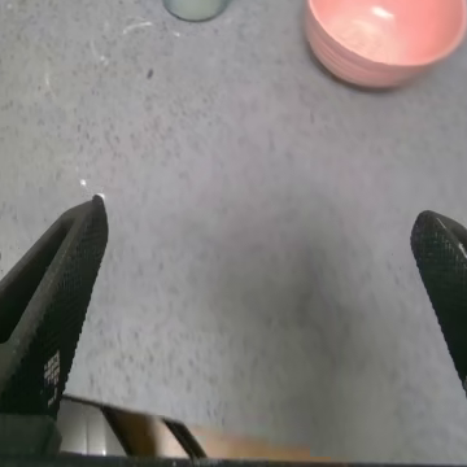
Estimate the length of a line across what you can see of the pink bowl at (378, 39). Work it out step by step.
Physical span ~ 12.8 cm
Edge pixels: (309, 43), (459, 43)
Span in pixels = 459 - 309 = 150 px
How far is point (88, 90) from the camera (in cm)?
40.2
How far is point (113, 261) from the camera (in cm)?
35.3
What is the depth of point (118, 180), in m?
0.38
